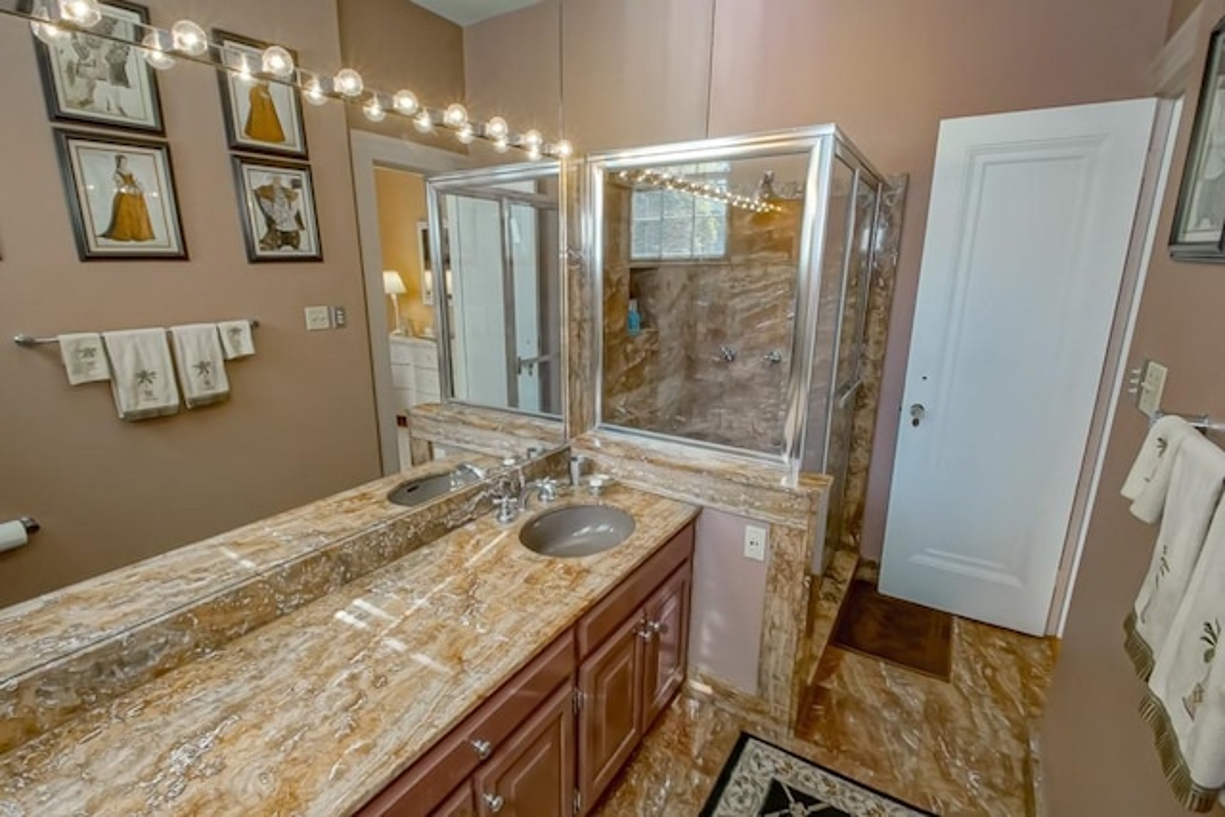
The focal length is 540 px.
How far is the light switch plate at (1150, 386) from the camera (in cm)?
123.3
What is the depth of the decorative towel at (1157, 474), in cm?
97.7
